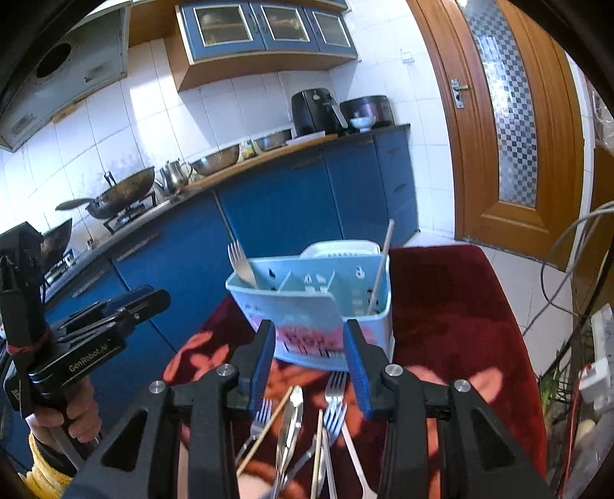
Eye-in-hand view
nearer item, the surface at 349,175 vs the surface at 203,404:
the surface at 203,404
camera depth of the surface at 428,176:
52.1 inches
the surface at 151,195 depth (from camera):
29.5 inches
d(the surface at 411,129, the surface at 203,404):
64.0 inches
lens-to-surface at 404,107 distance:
45.0 inches
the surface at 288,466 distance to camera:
7.3 inches
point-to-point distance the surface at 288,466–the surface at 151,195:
37.8 inches
